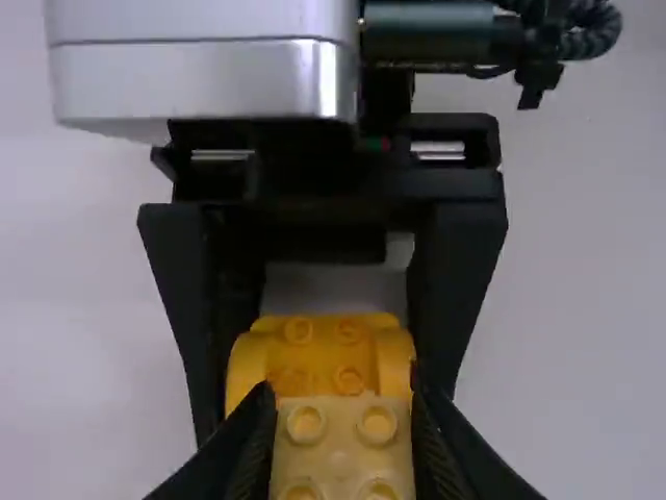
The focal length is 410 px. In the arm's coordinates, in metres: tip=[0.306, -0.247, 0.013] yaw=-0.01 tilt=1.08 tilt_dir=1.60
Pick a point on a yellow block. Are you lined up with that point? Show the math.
Yellow block: at (308, 354)
Where the gripper would land if it went straight down: (344, 401)
Error right in the picture: about -0.012 m
Error up in the picture: about 0.019 m
Picture right, in the arm's axes = (cos(yaw), sin(yaw)) = (cos(-0.01), sin(-0.01)) = (1.000, -0.010)
Picture up, in the arm's axes = (-sin(yaw), cos(yaw)) = (0.010, 1.000)
Move = error right * picture right + error up * picture up = -0.012 * (1.000, -0.010) + 0.019 * (0.010, 1.000) = (-0.012, 0.019) m
Goal = tip + move = (0.306, -0.247) + (-0.012, 0.019) = (0.294, -0.228) m
Distance to move = sqrt((-0.012)^2 + 0.019^2) = 0.022 m
Lined up (within 0.02 m)? 0.022 >= 0.02, so no
